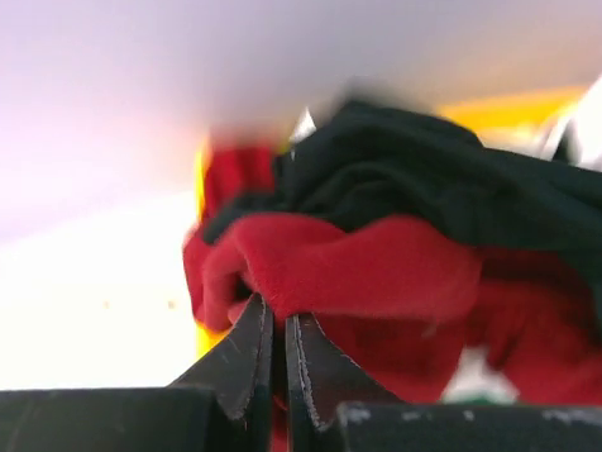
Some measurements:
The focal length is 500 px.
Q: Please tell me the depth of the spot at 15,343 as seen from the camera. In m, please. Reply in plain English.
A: In this image, the depth of the spot at 15,343 is roughly 0.474 metres.
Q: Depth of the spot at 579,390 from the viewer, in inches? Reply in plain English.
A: Along the camera's viewing axis, the spot at 579,390 is 9.2 inches out.
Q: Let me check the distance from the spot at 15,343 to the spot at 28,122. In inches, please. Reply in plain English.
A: The spot at 28,122 lies at a distance from the spot at 15,343 of about 9.5 inches.
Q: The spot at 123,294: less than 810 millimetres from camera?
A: yes
